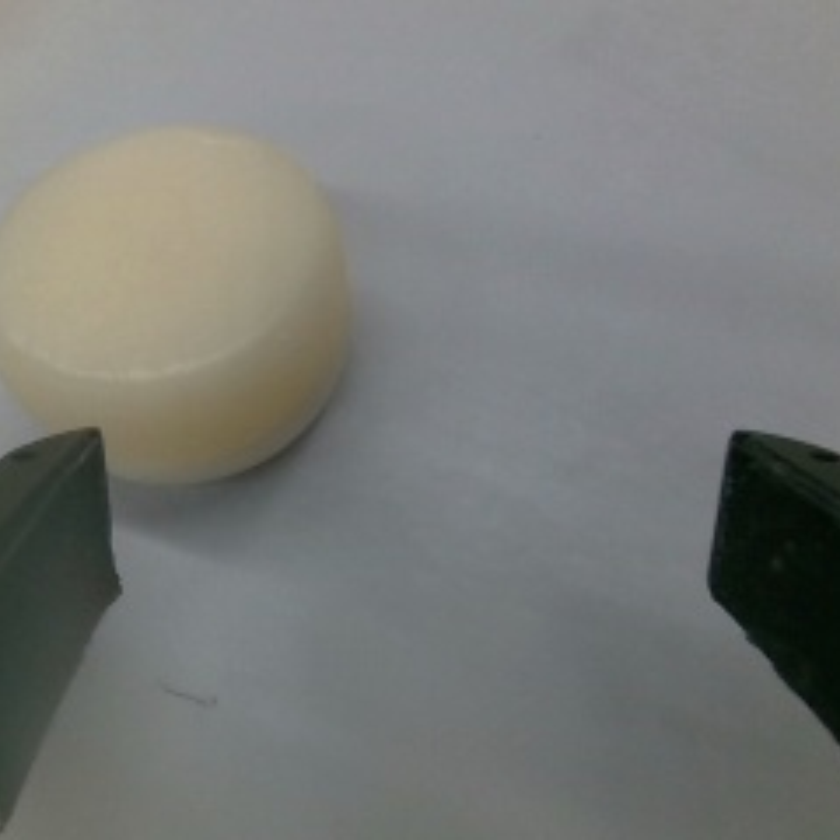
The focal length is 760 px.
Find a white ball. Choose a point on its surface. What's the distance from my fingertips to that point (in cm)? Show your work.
Where the fingertips would meet: at (401, 478), depth ~ 11.2 cm
White ball: at (166, 306), depth ~ 12.7 cm
Forward = object depth - fingertip depth = 12.7 - 11.2 = 1.5 cm
Right of the fingertips ~ -3.8 cm
Down from the fingertips ~ -2.8 cm
Distance = sqrt(forward**2 + right**2 + down**2) = sqrt(1.5**2 + (-3.8)**2 + (-2.8)**2) = 5.0 cm
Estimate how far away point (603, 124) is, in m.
0.18
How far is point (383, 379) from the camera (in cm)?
15.7
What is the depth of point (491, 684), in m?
0.13
